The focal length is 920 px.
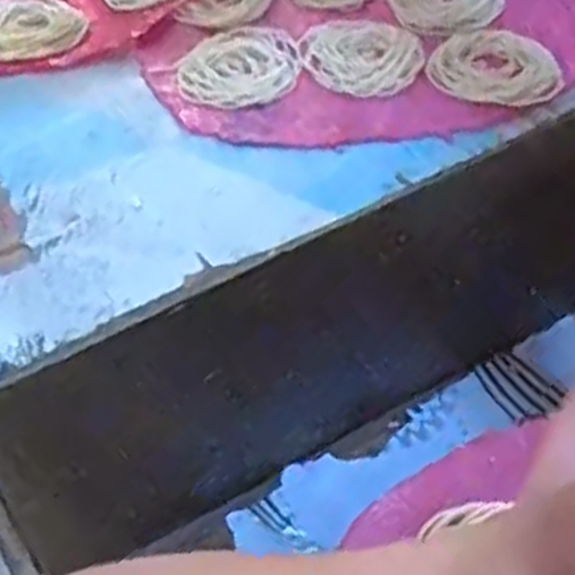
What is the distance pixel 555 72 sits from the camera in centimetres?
58.8

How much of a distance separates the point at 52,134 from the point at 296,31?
0.592 ft

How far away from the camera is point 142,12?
0.634 metres

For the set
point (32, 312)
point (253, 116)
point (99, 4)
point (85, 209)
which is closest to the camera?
point (32, 312)

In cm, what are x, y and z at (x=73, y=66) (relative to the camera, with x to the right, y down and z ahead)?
(-14.1, -14.5, 60.9)

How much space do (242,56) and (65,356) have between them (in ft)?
0.812

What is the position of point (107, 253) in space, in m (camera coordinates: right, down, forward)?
(-0.098, -0.019, 0.500)

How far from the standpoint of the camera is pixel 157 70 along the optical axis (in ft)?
1.971

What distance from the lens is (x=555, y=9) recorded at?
630 millimetres

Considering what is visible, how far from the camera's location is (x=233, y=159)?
55.2cm

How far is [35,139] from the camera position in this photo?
56.0 centimetres

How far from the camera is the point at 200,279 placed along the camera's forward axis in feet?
1.586

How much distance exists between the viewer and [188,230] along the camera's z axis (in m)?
0.505

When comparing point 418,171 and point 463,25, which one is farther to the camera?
point 463,25

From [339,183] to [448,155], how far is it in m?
0.067

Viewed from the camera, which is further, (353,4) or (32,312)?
(353,4)

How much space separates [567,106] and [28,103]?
1.104 feet

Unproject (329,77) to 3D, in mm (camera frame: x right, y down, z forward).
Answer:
(26, -132, 586)

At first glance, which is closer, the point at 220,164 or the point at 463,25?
the point at 220,164

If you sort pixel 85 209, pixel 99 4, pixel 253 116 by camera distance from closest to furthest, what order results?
pixel 85 209, pixel 253 116, pixel 99 4

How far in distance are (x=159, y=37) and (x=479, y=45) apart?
0.688 feet

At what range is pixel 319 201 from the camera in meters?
0.521

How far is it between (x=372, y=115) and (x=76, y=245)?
19.8cm
